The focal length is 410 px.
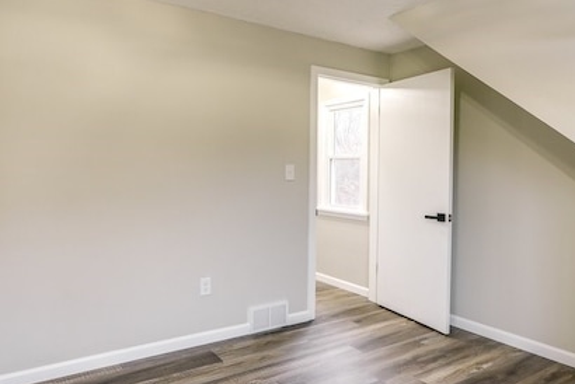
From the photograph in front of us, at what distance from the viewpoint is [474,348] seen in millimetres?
3141

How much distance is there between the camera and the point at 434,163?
3.34 metres

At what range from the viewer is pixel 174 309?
9.23 ft

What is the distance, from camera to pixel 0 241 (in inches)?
85.2

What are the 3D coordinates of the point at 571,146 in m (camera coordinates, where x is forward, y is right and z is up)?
(2.81, 1.78, 0.30)

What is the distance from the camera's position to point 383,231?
385 cm

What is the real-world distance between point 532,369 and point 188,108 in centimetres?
280

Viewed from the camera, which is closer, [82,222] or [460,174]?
[82,222]

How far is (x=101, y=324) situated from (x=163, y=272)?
486 mm

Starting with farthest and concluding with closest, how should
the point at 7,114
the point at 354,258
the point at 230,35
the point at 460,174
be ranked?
1. the point at 354,258
2. the point at 460,174
3. the point at 230,35
4. the point at 7,114

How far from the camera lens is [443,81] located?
3.23 m

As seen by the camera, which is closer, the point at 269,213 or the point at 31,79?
the point at 31,79

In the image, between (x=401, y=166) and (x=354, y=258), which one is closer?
(x=401, y=166)

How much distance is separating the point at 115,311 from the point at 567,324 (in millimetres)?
2929

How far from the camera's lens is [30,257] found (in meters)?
2.26

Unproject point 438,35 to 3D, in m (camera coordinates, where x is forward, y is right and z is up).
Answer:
(2.69, 0.94, 1.00)

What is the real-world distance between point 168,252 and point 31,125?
116 cm

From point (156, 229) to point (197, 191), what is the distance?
381mm

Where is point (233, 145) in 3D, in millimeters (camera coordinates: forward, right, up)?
(3005, -406, 348)

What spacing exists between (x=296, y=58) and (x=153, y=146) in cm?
138

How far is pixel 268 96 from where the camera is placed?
3.15 metres

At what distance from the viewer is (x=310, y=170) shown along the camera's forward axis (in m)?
3.42

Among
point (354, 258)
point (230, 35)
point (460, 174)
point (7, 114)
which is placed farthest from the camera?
point (354, 258)
